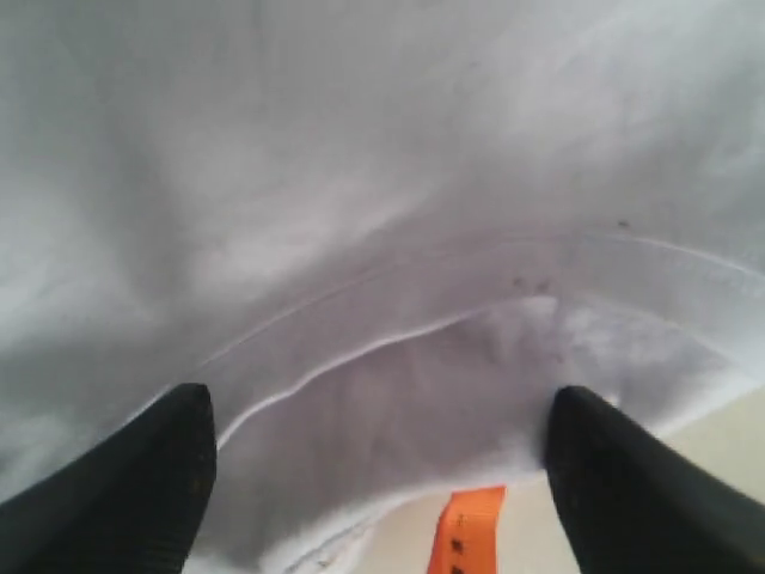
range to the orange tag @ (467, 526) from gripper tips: 1.4 in
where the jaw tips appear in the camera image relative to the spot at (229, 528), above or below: above
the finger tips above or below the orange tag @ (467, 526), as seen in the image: above
